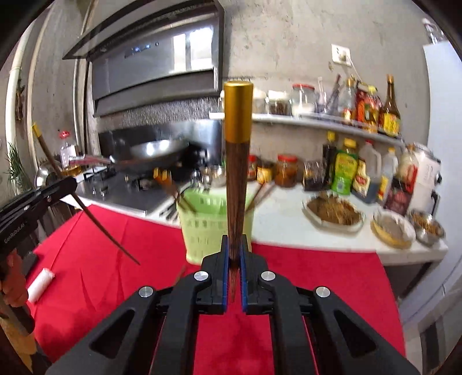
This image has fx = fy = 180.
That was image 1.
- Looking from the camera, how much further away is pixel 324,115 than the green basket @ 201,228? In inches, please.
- 8.4 inches
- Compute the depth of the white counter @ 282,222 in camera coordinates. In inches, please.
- 20.0 inches
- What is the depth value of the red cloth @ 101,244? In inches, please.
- 14.7 inches
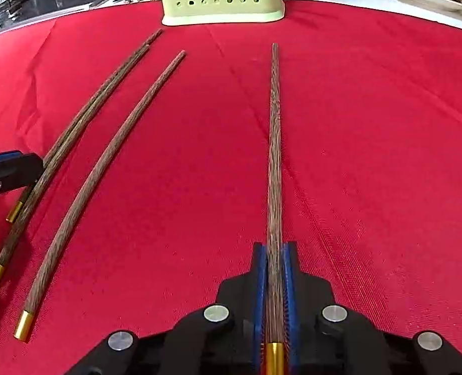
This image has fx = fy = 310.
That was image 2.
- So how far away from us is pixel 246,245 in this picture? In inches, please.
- 5.5 inches
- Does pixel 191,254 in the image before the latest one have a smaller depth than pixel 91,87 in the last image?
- no
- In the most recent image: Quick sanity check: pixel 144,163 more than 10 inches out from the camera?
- no
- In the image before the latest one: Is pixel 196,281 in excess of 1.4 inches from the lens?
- yes
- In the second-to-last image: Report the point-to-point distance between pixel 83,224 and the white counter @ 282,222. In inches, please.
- 25.9 inches
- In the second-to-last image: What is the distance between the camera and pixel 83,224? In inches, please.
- 17.3 inches
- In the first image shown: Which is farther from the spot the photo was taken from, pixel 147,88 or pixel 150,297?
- pixel 147,88
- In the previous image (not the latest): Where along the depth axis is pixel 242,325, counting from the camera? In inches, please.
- 9.3 inches
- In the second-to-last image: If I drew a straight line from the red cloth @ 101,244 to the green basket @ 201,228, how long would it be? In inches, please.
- 12.6 inches
